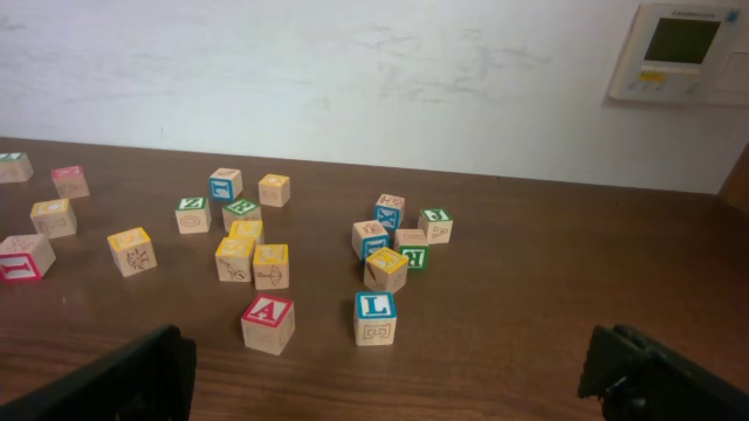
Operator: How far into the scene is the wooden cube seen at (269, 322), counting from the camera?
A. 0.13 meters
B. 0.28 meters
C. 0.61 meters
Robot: B
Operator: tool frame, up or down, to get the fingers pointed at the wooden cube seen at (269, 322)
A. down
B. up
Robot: A
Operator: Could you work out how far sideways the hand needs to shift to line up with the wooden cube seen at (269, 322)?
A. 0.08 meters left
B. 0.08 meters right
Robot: A
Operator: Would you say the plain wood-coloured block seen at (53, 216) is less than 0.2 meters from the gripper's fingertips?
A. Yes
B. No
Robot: B
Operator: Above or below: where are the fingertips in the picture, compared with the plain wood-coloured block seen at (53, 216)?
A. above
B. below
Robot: B
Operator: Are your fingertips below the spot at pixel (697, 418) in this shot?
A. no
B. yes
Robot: A
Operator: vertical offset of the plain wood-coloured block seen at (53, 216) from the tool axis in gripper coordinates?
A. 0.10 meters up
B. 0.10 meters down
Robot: B
